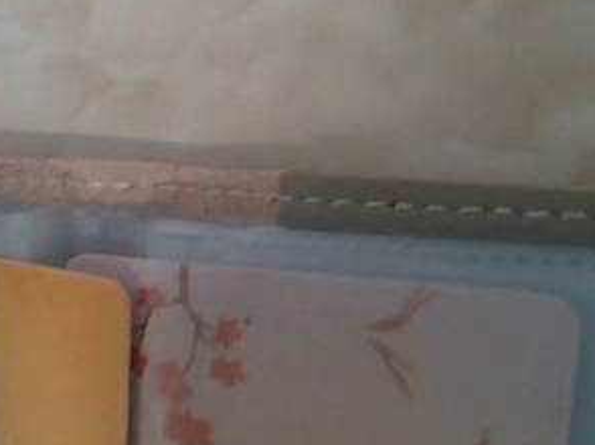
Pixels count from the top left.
Is it more than 20 centimeters from the camera to the pinkish strip at (112, 183)? (Y/N)
N

Is it more than 20 centimeters from the camera to point (326, 100)? (Y/N)
N

Is it more than 7 centimeters from the camera to point (59, 253)? (Y/N)
Y

Is it more than 14 centimeters from the camera to point (486, 55)? (Y/N)
N

Is it more than 14 centimeters from the camera to point (223, 122)? (Y/N)
N

Is it more than 3.9 centimeters from the camera to point (144, 17)? (Y/N)
Y

From this vantage point, how far off is point (349, 170)? Tell me briefly.
8.7 centimeters or so.

Point (326, 13) is how far from the camera? Tell me briefly.
About 8.5 centimeters.

